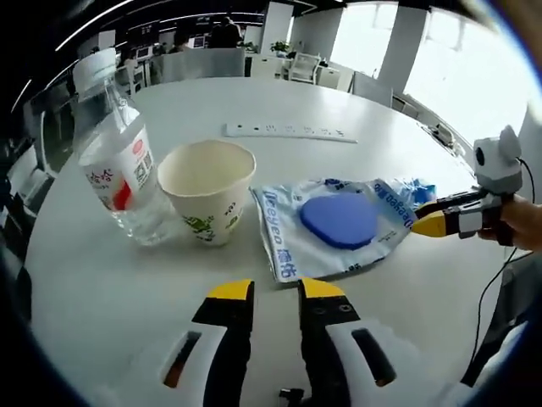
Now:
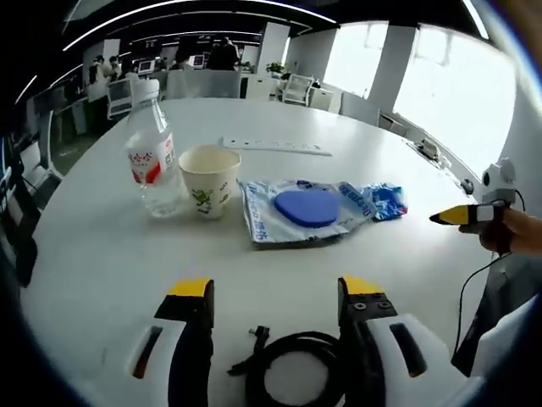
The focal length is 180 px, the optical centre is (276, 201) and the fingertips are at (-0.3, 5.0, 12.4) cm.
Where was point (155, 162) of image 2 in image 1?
[120, 181]
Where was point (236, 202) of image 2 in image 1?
[249, 215]
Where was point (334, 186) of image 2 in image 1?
[369, 185]
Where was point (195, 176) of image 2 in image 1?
[184, 200]
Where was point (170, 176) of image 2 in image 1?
[149, 196]
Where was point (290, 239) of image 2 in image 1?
[326, 272]
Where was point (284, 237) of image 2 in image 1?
[317, 270]
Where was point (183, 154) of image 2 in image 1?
[165, 160]
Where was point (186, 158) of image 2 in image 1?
[169, 170]
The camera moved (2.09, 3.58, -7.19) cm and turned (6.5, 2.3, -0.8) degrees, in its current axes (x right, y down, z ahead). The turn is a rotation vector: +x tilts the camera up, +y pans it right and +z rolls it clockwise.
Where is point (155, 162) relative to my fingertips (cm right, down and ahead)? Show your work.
In image 1: (120, 181)
Lens distortion: too large to triangulate
Depth: about 15.2 cm
Right of the camera: about -12.5 cm
Down from the camera: about -4.0 cm
From the fingertips = (right, down, depth) - fingertips = (-12.5, -4.0, 15.2) - (-0.3, 5.0, 12.4) = (-12.2, -9.0, 2.8) cm
If I closed now, would that point be between the fingertips? no
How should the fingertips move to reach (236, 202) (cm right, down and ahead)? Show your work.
In image 1: (249, 215)
Lens distortion: small
Without the rotation = (249, 215) rotated by (-6.5, -2.3, 0.8) degrees = (241, 236)
Disparity in y = 236 - 202 = 34 px
Pixels from centre = 236 - 201 = 35 px
Depth = (focal length * move down - pixels from centre * move ahead) / disparity = (180 * 3.58 - 35 * (-7.19)) / 34 = (644.4 - (-251.65)) / 34 = 896.05 / 34 = 26.4 cm
Right of the camera = (x - centre x) * depth / focal length = (236 - 276) * 26.4 / 180 = -5.9 cm
Down from the camera = (y - centre y) * depth / focal length = (202 - 201) * 26.4 / 180 = 0.1 cm
From the fingertips = (right, down, depth) - fingertips = (-5.9, 0.1, 26.4) - (-0.3, 5.0, 12.4) = (-5.6, -4.9, 14.0) cm
If I closed now, would that point be between the fingertips? no
